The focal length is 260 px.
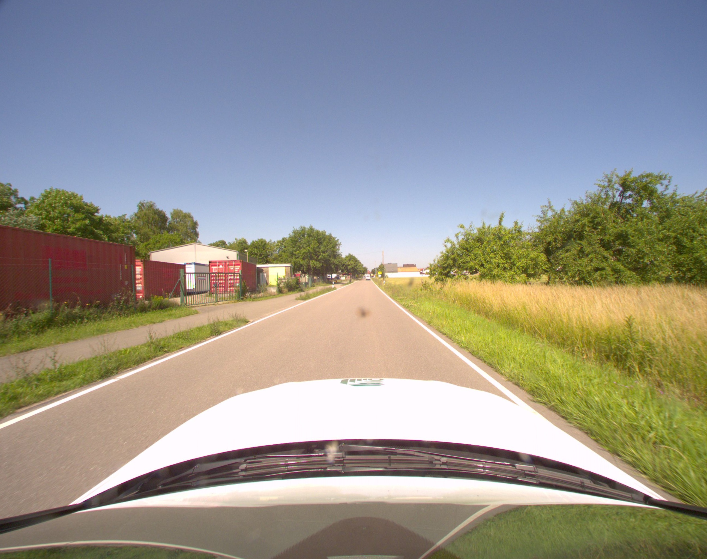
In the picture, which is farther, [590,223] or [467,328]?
[590,223]

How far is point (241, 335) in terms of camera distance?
23.9 feet

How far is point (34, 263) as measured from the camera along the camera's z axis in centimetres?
788

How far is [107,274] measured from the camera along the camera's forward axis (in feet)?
34.3

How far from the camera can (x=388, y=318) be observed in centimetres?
982

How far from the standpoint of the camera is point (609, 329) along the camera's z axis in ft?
15.2

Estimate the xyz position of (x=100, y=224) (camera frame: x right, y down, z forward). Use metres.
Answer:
(-41.35, -8.40, 42.35)

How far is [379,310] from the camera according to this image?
40.7 ft

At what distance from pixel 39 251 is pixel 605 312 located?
14.7 m

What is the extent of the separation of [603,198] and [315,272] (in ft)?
174

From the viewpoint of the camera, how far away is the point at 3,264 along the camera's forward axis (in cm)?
713

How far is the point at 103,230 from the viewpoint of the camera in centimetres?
4225

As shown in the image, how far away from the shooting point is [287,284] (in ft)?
89.0

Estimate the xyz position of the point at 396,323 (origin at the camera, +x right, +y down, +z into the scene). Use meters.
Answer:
(1.28, 1.52, 8.92)

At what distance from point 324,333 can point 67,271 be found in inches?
357

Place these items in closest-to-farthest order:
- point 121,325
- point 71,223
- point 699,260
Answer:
point 121,325 < point 699,260 < point 71,223

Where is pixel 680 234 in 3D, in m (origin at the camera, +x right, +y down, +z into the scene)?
(17.23, -2.29, 14.16)

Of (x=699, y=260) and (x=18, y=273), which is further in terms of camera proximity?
(x=699, y=260)

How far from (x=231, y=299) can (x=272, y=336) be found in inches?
472

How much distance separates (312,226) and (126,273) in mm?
51196

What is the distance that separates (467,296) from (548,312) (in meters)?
5.35

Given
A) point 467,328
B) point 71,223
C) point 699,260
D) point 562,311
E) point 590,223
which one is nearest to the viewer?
point 562,311

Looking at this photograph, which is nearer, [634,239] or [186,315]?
[186,315]
